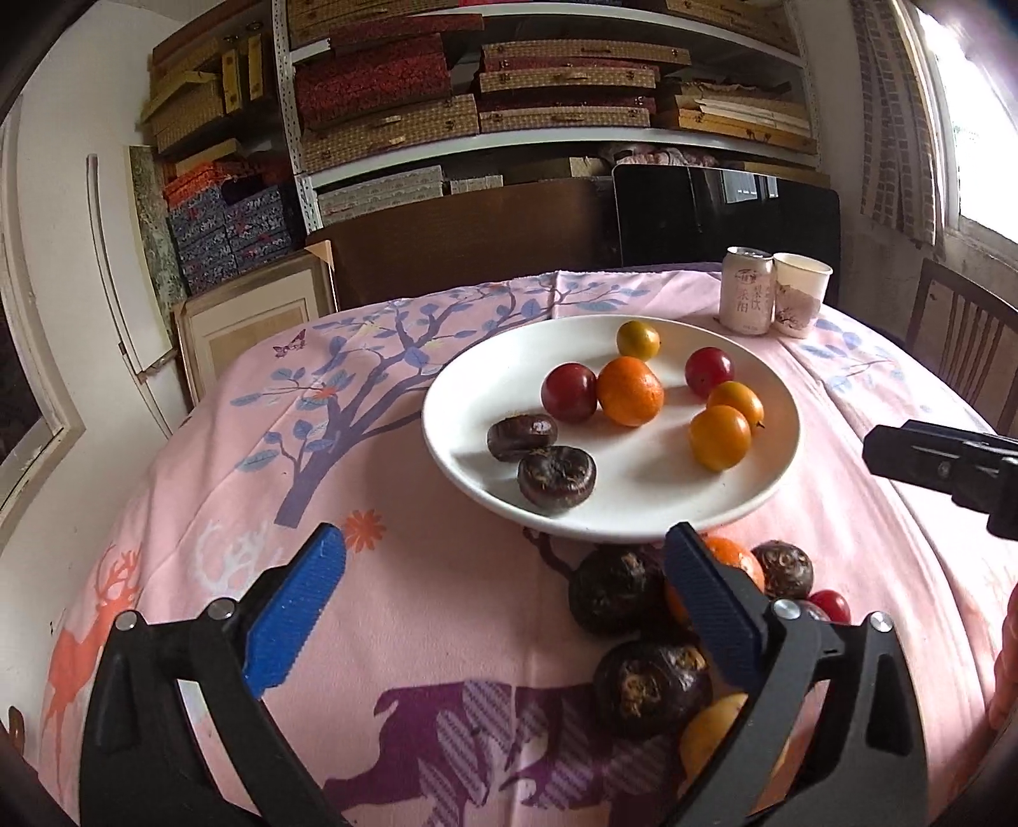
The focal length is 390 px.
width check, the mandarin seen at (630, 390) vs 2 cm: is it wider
Yes
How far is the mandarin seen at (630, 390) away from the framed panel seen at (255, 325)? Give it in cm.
Around 121.6 cm
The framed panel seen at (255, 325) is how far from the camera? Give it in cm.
Around 104.0 cm
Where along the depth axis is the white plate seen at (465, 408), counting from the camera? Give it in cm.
Around 28.1 cm
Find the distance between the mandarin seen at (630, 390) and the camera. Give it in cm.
Around 23.4 cm
